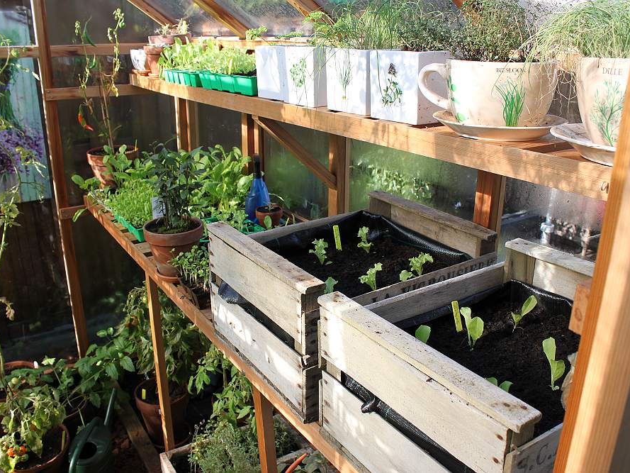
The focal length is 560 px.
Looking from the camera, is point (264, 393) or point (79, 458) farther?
point (79, 458)

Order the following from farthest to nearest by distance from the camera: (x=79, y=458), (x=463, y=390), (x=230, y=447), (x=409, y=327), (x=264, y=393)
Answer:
(x=79, y=458) → (x=230, y=447) → (x=264, y=393) → (x=409, y=327) → (x=463, y=390)

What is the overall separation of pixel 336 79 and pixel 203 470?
165cm

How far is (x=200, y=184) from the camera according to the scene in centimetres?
213

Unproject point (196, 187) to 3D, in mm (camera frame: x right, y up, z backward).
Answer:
(-434, 179, -2057)

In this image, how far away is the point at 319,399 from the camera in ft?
3.91

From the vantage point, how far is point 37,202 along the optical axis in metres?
3.45

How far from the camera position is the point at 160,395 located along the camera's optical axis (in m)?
2.53

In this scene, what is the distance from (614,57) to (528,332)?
1.96 feet

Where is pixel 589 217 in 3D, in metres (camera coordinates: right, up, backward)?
(0.65, 0.05, -1.35)

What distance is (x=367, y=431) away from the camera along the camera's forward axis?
1.04 meters

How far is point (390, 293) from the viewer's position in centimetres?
122

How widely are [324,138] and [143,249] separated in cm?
83

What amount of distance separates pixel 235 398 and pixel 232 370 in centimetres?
22

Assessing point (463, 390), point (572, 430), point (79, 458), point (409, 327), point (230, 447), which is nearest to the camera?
point (572, 430)

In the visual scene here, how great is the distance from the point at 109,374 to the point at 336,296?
2.31 meters

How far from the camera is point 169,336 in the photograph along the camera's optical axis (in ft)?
9.18

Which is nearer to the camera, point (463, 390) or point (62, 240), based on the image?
point (463, 390)

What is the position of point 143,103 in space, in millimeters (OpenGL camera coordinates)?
(-1083, 837, -3535)

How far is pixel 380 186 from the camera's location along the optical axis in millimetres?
1990

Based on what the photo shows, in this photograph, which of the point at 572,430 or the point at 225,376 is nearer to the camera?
the point at 572,430

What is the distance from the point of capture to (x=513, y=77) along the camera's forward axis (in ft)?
2.85

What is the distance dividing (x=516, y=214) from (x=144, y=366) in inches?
85.5
